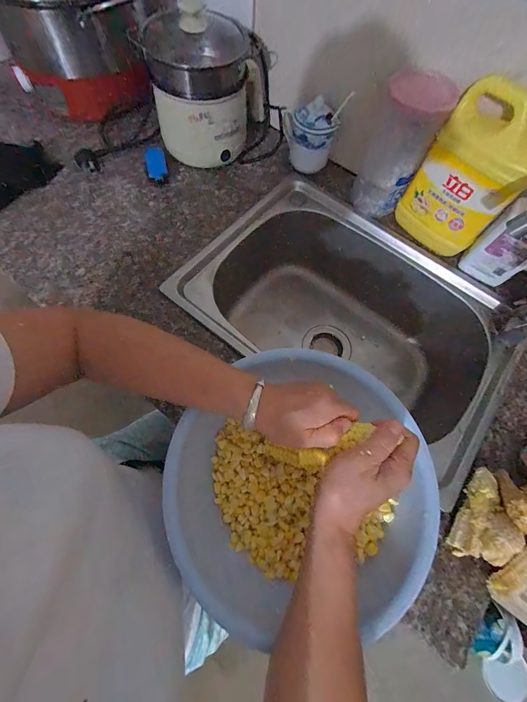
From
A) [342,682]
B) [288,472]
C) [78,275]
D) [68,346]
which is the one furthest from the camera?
[78,275]

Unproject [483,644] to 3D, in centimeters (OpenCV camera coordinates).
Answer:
(57.7, 77.3, 76.5)

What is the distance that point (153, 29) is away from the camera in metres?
0.46

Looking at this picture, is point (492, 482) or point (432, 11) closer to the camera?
point (492, 482)

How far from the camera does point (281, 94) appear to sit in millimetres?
587

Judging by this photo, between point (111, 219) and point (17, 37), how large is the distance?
1.379 ft

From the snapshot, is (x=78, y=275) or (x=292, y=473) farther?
(x=78, y=275)

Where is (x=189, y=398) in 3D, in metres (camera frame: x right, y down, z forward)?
(-0.078, 0.050, 0.305)

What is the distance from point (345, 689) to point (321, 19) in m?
0.83

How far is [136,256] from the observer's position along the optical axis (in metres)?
0.50

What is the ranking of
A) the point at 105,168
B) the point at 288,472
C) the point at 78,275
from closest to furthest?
the point at 288,472, the point at 78,275, the point at 105,168

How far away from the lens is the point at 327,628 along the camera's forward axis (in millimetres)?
223

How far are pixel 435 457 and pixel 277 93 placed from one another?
0.73 metres

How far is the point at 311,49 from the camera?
0.52m

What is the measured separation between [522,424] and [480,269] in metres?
0.26

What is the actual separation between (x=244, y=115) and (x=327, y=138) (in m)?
0.15

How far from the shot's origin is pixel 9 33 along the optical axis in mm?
558

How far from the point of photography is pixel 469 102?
38.8cm

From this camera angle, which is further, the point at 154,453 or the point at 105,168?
the point at 105,168

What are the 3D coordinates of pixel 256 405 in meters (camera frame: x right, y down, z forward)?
(-0.007, 0.054, 0.290)

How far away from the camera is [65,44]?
1.794 ft

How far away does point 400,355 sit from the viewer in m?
0.63

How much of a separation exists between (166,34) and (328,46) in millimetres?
271
